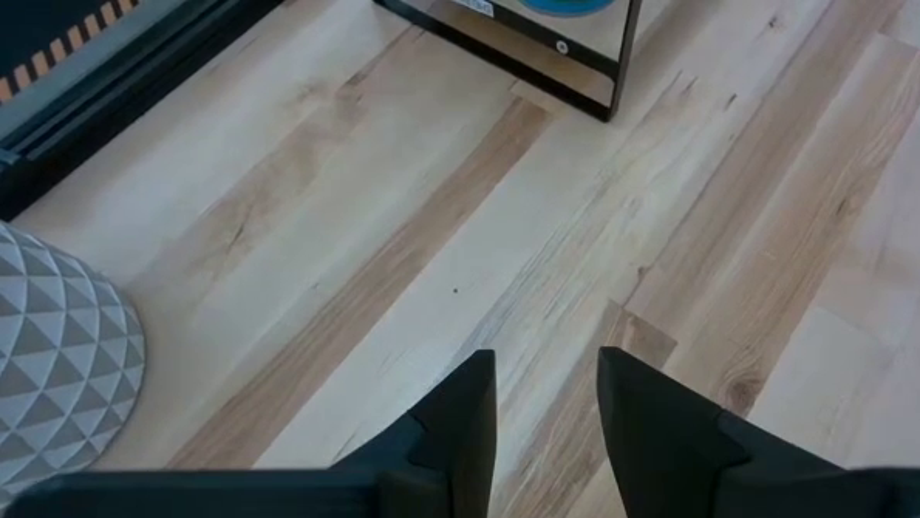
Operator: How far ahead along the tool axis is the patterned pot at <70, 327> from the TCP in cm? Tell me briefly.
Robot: About 9.9 cm, forward only.
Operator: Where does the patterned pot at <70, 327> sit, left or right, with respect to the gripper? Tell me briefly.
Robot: Confirmed: left.
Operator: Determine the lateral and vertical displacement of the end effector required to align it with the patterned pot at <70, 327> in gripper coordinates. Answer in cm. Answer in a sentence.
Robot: Move 19.7 cm to the left and 3.6 cm down.
